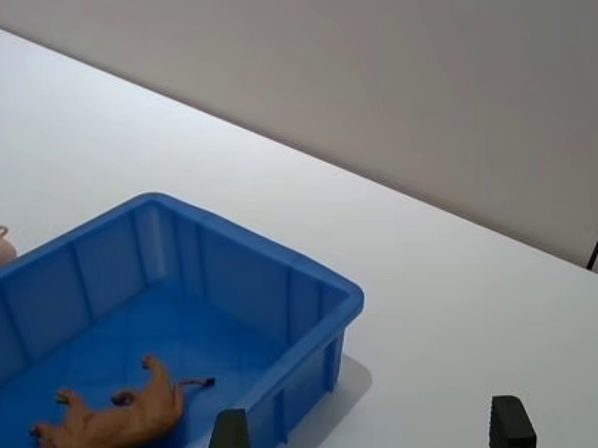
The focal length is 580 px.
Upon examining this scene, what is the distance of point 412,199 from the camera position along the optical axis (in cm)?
54.3

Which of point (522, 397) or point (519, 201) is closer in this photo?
point (522, 397)

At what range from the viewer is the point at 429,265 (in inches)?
18.29

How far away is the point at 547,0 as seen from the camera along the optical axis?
41.1 centimetres

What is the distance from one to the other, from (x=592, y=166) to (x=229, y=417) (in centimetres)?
38.0

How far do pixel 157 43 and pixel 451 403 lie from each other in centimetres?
53.1

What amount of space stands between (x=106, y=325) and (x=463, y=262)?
0.905 ft

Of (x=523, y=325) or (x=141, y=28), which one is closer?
(x=523, y=325)

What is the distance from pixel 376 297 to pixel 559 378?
5.53 inches

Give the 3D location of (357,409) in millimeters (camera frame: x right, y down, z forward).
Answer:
(36, 113, 343)

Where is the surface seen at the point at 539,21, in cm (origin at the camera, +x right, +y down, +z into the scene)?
(17.6, -14.8, 42.0)

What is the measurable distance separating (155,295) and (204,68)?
12.94 inches

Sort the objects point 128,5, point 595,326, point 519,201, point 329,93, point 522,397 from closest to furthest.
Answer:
point 522,397
point 595,326
point 519,201
point 329,93
point 128,5

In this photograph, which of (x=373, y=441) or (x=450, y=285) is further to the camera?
(x=450, y=285)

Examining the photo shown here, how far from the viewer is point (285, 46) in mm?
583

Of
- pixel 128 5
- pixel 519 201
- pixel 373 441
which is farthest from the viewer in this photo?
pixel 128 5

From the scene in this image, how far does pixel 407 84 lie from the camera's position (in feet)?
1.686

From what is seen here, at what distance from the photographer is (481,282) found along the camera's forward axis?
44.6cm

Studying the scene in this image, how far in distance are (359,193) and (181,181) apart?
167mm

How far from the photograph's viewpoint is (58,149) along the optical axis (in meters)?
0.600

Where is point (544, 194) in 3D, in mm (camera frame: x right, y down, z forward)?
(205, -25, 470)

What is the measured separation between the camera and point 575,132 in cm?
43.3

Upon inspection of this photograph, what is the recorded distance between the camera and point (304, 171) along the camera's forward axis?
1.903 feet
